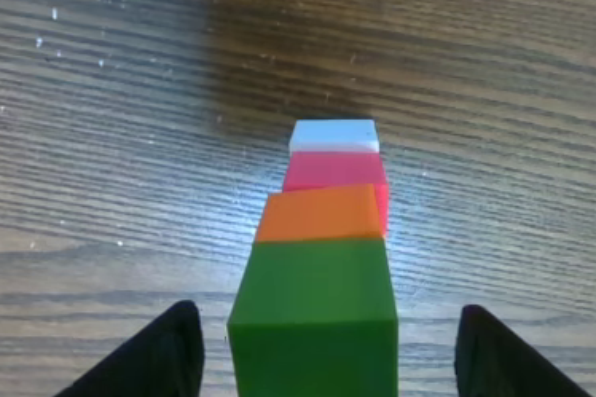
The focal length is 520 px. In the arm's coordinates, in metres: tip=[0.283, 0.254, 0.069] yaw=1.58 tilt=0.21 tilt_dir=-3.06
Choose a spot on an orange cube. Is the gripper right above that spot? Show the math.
Orange cube: pixel (321, 214)
Spot straight below the gripper: (327, 330)
Error right in the image: about -0.003 m
Error up in the image: about 0.017 m
Image right, in the arm's axes = (cos(yaw), sin(yaw)) = (cos(1.58), sin(1.58)) = (-0.009, 1.000)
Image up, in the arm's axes = (-sin(yaw), cos(yaw)) = (-1.000, -0.009)
Move = error right * image right + error up * image up = -0.003 * (-0.009, 1.000) + 0.017 * (-1.000, -0.009) = (-0.017, -0.003) m
Target = tip + move = (0.283, 0.254) + (-0.017, -0.003) = (0.266, 0.251) m
Length of the move = sqrt((-0.017)^2 + (-0.003)^2) = 0.017 m
Lined up (within 0.02 m)? 0.017 < 0.02, so yes
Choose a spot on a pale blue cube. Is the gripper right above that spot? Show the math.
Pale blue cube: pixel (335, 134)
Spot straight below the gripper: (327, 330)
Error right in the image: about -0.001 m
Error up in the image: about 0.023 m
Image right, in the arm's axes = (cos(yaw), sin(yaw)) = (cos(1.58), sin(1.58)) = (-0.009, 1.000)
Image up, in the arm's axes = (-sin(yaw), cos(yaw)) = (-1.000, -0.009)
Move = error right * image right + error up * image up = -0.001 * (-0.009, 1.000) + 0.023 * (-1.000, -0.009) = (-0.023, -0.001) m
Target = tip + move = (0.283, 0.254) + (-0.023, -0.001) = (0.260, 0.253) m
Length of the move = sqrt((-0.023)^2 + (-0.001)^2) = 0.023 m
Lined up (within 0.02 m)? 0.023 >= 0.02, so no
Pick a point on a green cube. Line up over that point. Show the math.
Green cube: pixel (316, 332)
Spot straight below the gripper: (327, 330)
Error right in the image: about -0.002 m
Error up in the image: about 0.011 m
Image right, in the arm's axes = (cos(yaw), sin(yaw)) = (cos(1.58), sin(1.58)) = (-0.009, 1.000)
Image up, in the arm's axes = (-sin(yaw), cos(yaw)) = (-1.000, -0.009)
Move = error right * image right + error up * image up = -0.002 * (-0.009, 1.000) + 0.011 * (-1.000, -0.009) = (-0.011, -0.002) m
Target = tip + move = (0.283, 0.254) + (-0.011, -0.002) = (0.272, 0.252) m
Length of the move = sqrt((-0.011)^2 + (-0.002)^2) = 0.011 m
Lined up before moving (within 0.02 m)? 0.011 < 0.02, so yes
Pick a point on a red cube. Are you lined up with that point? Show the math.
Red cube: pixel (335, 171)
Spot straight below the gripper: (327, 330)
Error right in the image: about 0.000 m
Error up in the image: about 0.020 m
Image right, in the arm's axes = (cos(yaw), sin(yaw)) = (cos(1.58), sin(1.58)) = (-0.009, 1.000)
Image up, in the arm's axes = (-sin(yaw), cos(yaw)) = (-1.000, -0.009)
Move = error right * image right + error up * image up = 0.000 * (-0.009, 1.000) + 0.020 * (-1.000, -0.009) = (-0.020, 0.000) m
Target = tip + move = (0.283, 0.254) + (-0.020, 0.000) = (0.263, 0.254) m
Length of the move = sqrt((-0.020)^2 + 0.000^2) = 0.02000 m
Lined up (within 0.02 m)? 0.02000 >= 0.02, so no
